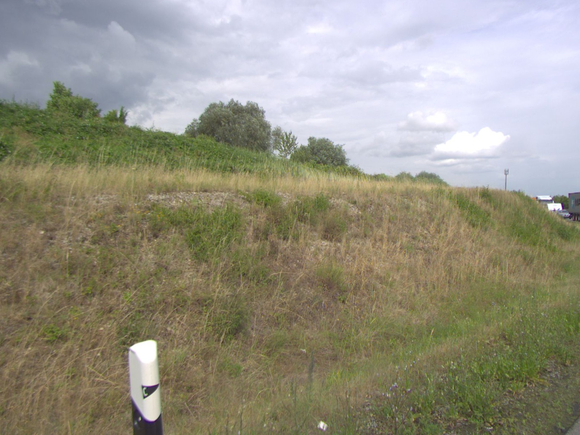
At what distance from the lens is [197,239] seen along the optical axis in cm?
647

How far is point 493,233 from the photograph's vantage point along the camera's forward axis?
13.2m

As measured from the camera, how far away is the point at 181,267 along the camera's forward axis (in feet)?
19.3

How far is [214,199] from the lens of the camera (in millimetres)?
7907

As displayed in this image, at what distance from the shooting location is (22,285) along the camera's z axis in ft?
15.4

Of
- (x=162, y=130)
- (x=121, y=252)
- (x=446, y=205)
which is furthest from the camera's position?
(x=162, y=130)

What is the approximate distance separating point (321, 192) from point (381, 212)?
213 centimetres

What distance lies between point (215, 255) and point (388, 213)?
5.70 meters

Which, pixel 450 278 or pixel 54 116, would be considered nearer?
pixel 450 278

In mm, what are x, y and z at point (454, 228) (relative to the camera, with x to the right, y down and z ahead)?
(5197, 337, 11851)

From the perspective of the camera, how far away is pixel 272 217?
7873 mm

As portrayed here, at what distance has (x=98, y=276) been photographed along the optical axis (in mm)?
5172

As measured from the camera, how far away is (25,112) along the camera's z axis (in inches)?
743

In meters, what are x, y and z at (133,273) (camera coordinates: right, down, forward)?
(-2.14, 0.74, 5.49)

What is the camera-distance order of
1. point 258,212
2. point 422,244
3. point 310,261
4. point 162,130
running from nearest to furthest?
1. point 310,261
2. point 258,212
3. point 422,244
4. point 162,130

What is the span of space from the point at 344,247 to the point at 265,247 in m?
1.90

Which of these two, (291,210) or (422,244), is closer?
(291,210)

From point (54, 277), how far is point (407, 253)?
704cm

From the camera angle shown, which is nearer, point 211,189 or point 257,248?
point 257,248

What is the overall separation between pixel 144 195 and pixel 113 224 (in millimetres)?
1208

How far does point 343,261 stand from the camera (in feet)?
24.0

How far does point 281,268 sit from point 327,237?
6.16ft

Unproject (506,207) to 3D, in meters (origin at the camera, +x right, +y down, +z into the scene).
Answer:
(11.03, -0.48, 18.89)
